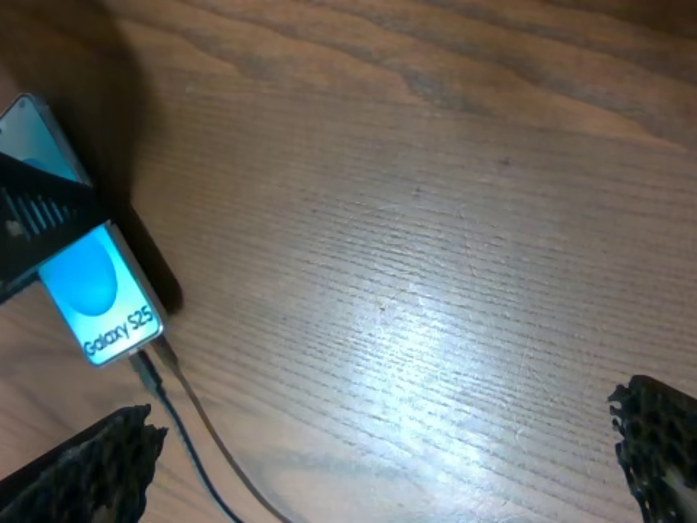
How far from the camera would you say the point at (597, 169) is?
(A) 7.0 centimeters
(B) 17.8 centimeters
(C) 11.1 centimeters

(B) 17.8 centimeters

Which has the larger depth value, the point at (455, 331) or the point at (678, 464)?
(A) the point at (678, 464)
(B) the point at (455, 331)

(B) the point at (455, 331)

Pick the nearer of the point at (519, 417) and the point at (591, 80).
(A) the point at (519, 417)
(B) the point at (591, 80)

(B) the point at (591, 80)

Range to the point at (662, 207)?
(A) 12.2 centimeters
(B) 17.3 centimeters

(B) 17.3 centimeters

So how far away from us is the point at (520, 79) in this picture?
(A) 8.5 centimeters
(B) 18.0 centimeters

(B) 18.0 centimeters

